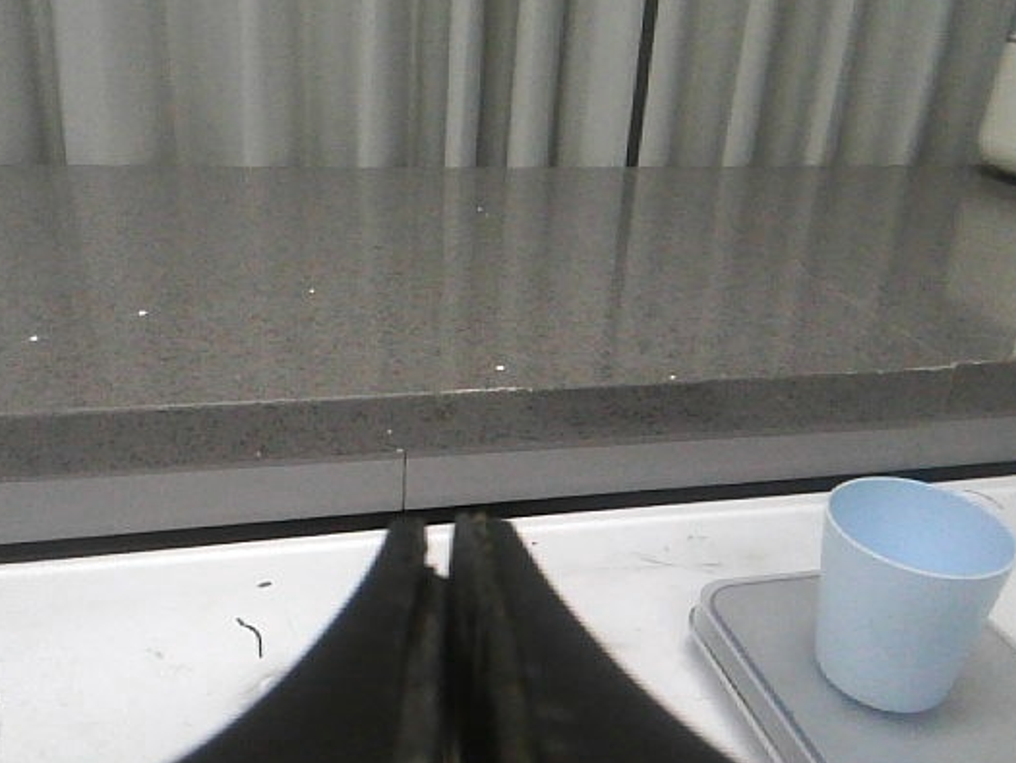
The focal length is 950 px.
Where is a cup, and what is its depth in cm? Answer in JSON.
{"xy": [908, 574], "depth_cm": 38.1}
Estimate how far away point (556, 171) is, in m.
1.170
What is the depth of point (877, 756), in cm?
40.1
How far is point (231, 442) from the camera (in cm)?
55.8
